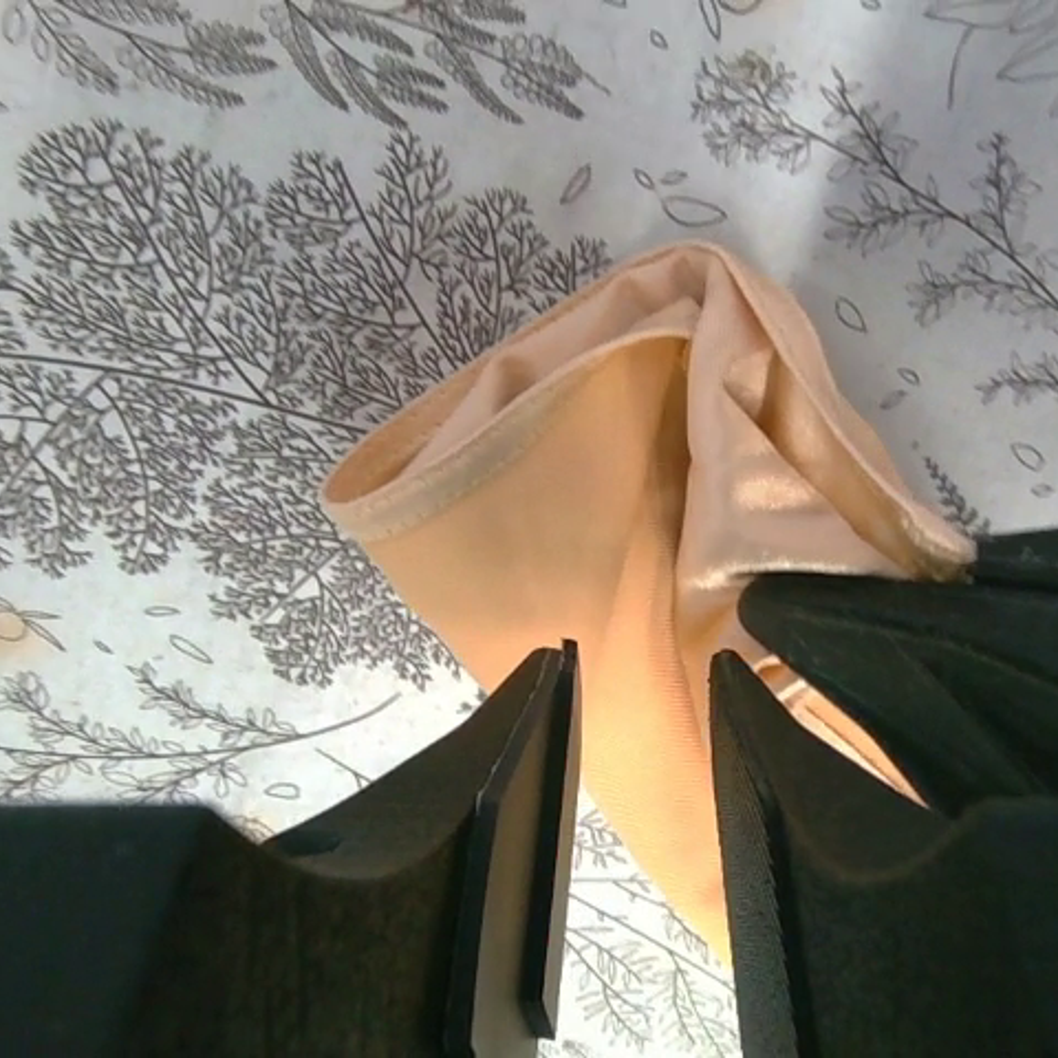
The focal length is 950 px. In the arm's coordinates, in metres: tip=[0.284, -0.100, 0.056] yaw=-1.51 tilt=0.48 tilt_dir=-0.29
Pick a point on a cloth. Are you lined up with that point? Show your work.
Cloth: at (644, 461)
Spot straight below the gripper: (622, 605)
Offset right in the image ~ 0.005 m
Offset up in the image ~ 0.026 m
Image right, in the arm's axes = (cos(yaw), sin(yaw)) = (cos(-1.51), sin(-1.51)) = (0.061, -0.998)
Image up, in the arm's axes = (-sin(yaw), cos(yaw)) = (0.998, 0.061)
Move = offset right * image right + offset up * image up = 0.005 * (0.061, -0.998) + 0.026 * (0.998, 0.061) = (0.026, -0.003) m
Goal = tip + move = (0.284, -0.100) + (0.026, -0.003) = (0.310, -0.103) m
Length of the move = sqrt(0.026**2 + (-0.003)**2) = 0.026 m
Lined up (within 0.02 m)? 0.026 >= 0.02, so no
